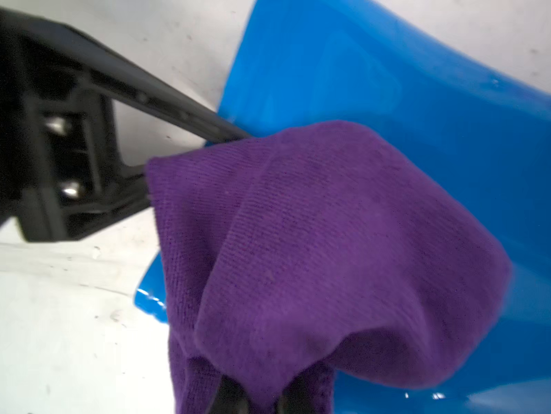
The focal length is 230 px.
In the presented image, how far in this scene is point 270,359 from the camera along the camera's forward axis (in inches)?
2.26

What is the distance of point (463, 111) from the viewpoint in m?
0.106

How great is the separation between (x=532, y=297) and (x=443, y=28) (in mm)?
122

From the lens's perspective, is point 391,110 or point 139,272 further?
point 139,272

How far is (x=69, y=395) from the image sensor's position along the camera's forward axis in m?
0.142

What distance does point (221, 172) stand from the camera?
0.087 meters

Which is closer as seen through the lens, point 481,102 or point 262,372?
point 262,372

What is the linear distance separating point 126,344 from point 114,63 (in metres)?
0.144

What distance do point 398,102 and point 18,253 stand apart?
0.242 meters

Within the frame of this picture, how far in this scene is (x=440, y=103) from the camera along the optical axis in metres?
0.107

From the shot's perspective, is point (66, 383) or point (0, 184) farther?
point (66, 383)

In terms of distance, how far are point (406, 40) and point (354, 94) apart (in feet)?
0.110

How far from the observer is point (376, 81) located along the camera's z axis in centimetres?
11.0

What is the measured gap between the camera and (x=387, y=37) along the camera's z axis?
11.0 cm

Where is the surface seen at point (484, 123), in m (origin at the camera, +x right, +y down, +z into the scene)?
(0.090, -0.034, 0.105)

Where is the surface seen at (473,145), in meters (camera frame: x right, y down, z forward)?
(0.086, -0.025, 0.105)

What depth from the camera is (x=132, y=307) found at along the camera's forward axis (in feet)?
0.447

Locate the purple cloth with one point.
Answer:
[315,250]
